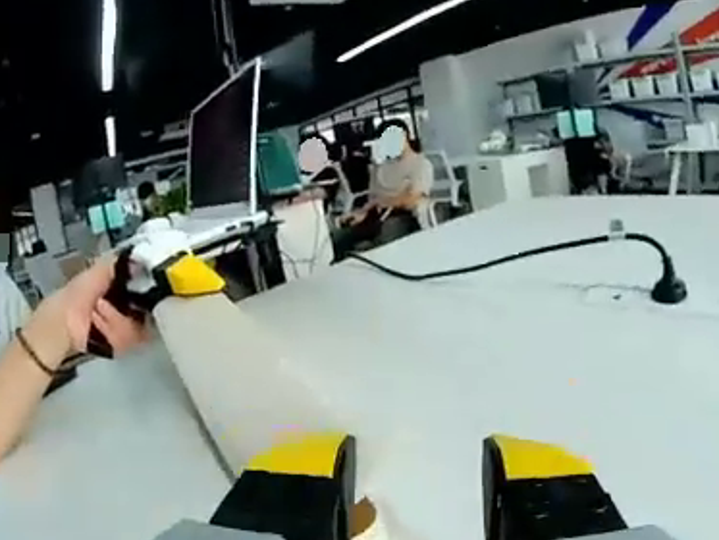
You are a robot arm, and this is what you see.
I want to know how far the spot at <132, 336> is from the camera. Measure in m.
0.339 m.
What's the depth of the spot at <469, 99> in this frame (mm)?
5401 mm.
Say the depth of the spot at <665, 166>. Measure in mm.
3107 mm.
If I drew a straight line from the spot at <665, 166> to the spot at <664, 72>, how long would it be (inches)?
54.0 in.
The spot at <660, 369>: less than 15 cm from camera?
No.
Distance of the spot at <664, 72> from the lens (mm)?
3308 mm.
